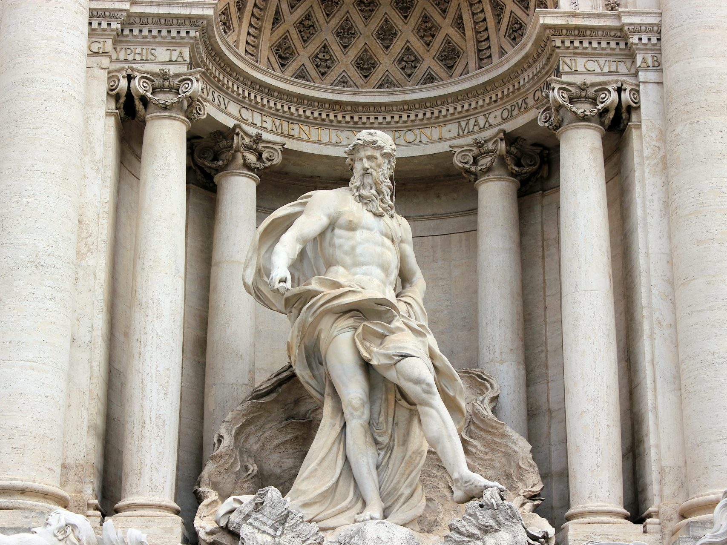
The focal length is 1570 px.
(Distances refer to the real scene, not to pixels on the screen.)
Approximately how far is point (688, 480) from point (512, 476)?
186 centimetres

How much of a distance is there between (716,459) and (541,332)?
365cm

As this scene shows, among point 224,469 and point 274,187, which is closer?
point 224,469

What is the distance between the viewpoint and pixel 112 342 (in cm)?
1674

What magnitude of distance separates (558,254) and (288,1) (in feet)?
14.9

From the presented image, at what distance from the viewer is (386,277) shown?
15.9m

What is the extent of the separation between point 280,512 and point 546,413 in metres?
4.74

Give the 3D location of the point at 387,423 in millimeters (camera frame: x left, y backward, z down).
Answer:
(-233, -15328, 1473)

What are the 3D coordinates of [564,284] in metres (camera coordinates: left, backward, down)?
(-2.14, -16.65, 0.12)

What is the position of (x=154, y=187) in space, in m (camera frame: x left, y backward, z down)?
(2.21, -16.63, -0.90)

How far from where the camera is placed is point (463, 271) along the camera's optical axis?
19184 millimetres

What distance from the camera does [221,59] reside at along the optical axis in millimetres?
17880

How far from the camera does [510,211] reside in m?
18.3

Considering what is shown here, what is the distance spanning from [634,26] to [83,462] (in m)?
7.57

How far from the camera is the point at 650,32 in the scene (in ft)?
56.7

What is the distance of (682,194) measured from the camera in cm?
1621

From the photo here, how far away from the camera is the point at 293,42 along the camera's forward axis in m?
19.4

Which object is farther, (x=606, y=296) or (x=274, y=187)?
(x=274, y=187)

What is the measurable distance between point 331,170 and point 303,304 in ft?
13.1

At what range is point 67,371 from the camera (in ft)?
50.6
